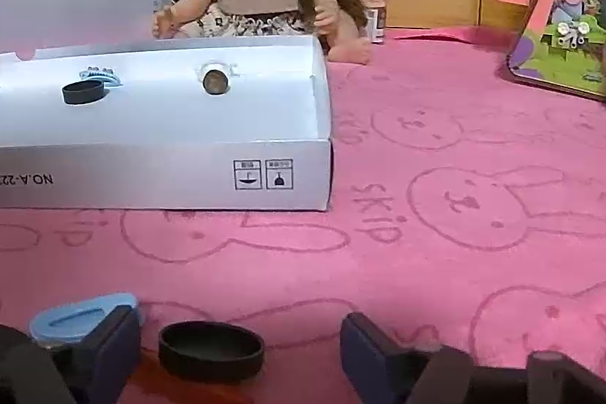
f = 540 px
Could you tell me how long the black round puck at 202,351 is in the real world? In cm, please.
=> Measured end to end, the black round puck at 202,351 is approximately 3.3cm.
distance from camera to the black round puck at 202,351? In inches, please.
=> Along the camera's viewing axis, the black round puck at 202,351 is 6.4in out.
